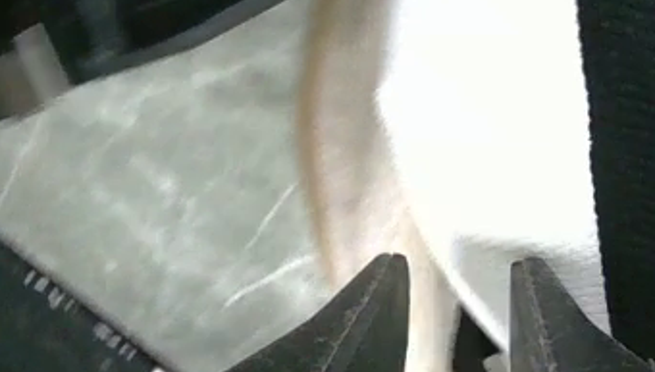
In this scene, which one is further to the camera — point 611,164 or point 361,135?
point 361,135

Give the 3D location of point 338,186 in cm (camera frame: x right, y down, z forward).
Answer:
(0.3, 0.0, 19.5)

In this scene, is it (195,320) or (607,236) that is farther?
(195,320)

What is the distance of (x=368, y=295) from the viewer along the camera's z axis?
12.0 centimetres

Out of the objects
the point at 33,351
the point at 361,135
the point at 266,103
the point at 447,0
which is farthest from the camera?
the point at 33,351

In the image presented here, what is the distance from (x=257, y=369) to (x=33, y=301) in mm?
257

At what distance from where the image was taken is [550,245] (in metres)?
0.147

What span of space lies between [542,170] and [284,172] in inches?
5.63

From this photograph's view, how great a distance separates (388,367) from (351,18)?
0.080 meters

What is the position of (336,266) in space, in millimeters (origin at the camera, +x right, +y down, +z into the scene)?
(3, 19, 202)

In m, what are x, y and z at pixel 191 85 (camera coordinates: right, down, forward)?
(-0.044, -0.034, 0.297)

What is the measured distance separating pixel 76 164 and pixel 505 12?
0.215 m

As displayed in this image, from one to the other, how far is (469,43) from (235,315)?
6.47 inches

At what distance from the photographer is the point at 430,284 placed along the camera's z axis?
183 millimetres

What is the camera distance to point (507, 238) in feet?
0.501

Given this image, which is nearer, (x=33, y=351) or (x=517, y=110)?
(x=517, y=110)

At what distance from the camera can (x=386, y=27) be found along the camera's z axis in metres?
0.176

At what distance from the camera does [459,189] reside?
0.158 m

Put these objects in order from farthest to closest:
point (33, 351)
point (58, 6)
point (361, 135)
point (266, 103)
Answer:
point (33, 351) → point (266, 103) → point (361, 135) → point (58, 6)

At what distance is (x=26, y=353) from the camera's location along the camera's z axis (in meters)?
0.333

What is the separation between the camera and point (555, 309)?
0.108 metres

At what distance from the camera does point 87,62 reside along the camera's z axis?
134 millimetres

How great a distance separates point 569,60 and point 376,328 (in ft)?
0.190
